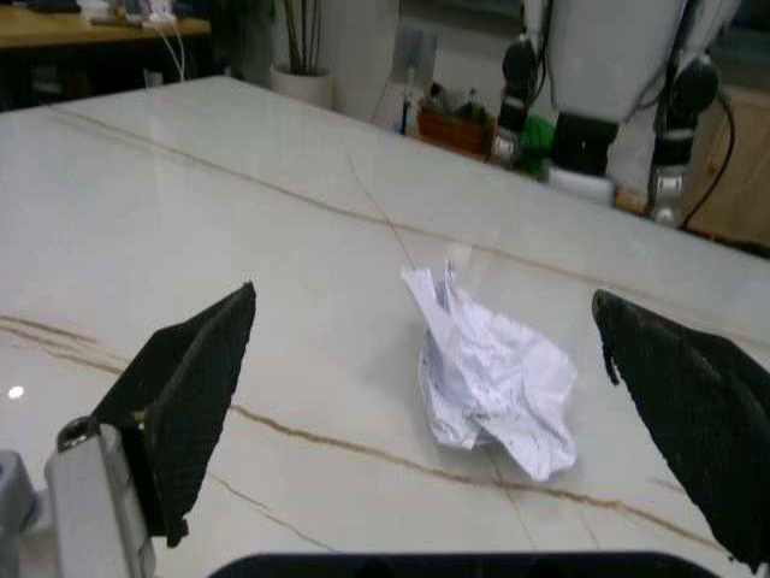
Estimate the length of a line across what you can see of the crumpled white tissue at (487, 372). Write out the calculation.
True size ≈ 11.5 cm
Edge pixels: (422, 384), (569, 358)
Apparent size = √((569 − 422)² + (384 − 358)²) = 149 px
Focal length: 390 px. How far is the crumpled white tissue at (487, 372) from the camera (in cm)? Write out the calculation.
Distance from the camera = focal length × true size ÷ apparent size = 390 × 11.5 ÷ 149 = 30.1 cm
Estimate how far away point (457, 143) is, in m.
1.978
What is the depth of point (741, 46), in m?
1.470
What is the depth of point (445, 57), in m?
2.159
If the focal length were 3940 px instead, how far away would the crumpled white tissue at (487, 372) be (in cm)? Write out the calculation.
Distance from the camera = focal length × true size ÷ apparent size = 3940 × 11.5 ÷ 149 = 304.1 cm
